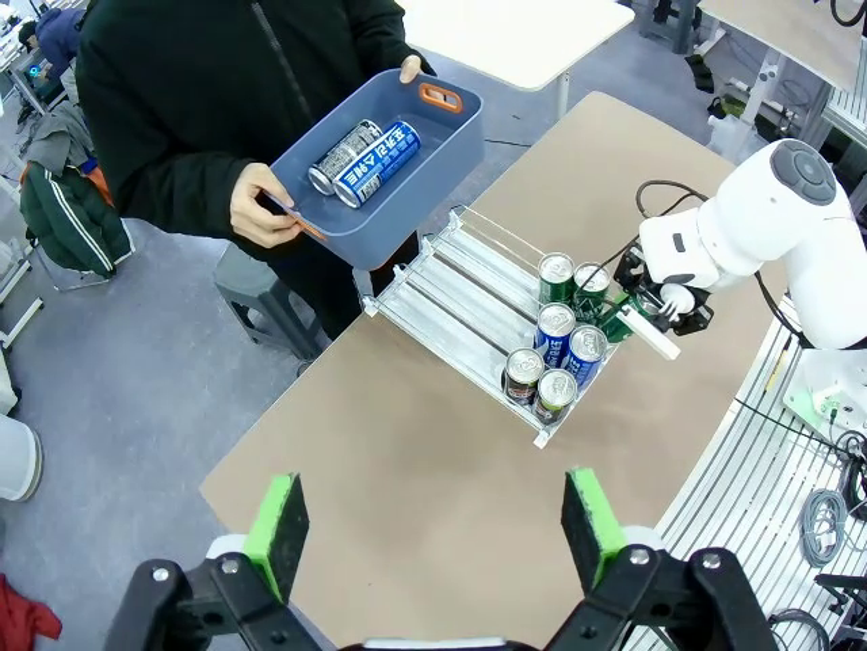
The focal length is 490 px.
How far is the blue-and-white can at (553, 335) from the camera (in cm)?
65.3
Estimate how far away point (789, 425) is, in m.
0.786
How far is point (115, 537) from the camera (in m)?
1.539
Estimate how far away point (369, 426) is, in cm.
75.7
